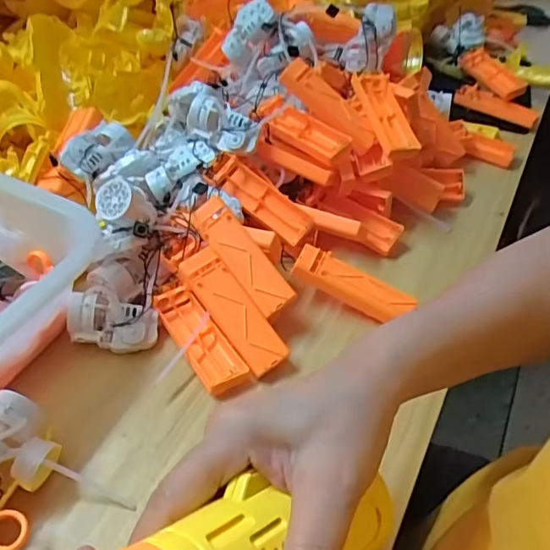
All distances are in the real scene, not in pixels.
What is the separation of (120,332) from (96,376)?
0.037 m

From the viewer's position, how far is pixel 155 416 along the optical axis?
391 millimetres

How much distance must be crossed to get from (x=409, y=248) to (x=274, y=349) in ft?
0.655

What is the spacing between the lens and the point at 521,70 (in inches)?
30.17

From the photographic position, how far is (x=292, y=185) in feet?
1.804

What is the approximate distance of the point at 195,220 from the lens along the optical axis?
44.9cm

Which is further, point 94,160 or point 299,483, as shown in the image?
point 94,160

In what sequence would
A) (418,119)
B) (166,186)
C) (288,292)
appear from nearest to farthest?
(288,292), (166,186), (418,119)

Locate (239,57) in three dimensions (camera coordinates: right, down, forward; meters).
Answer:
(-0.040, -0.243, 0.601)

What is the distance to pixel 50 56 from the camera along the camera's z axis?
1.937ft

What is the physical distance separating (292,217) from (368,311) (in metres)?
0.110

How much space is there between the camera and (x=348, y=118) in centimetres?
51.9

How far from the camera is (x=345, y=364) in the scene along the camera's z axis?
0.261m

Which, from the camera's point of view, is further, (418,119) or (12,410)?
(418,119)

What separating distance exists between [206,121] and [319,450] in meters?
0.360

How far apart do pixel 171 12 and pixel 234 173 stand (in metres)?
0.284

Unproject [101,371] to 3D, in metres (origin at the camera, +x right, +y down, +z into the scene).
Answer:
(-0.133, 0.074, 0.413)

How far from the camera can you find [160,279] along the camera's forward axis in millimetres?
466

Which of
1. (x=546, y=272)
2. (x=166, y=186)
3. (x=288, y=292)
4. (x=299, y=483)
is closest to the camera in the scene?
(x=299, y=483)

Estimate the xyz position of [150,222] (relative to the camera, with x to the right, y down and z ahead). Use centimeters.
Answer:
(-10.6, -4.5, 45.3)

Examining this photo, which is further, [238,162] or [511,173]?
[511,173]

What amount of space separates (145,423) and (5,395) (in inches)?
3.74

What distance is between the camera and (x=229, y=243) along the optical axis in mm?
435
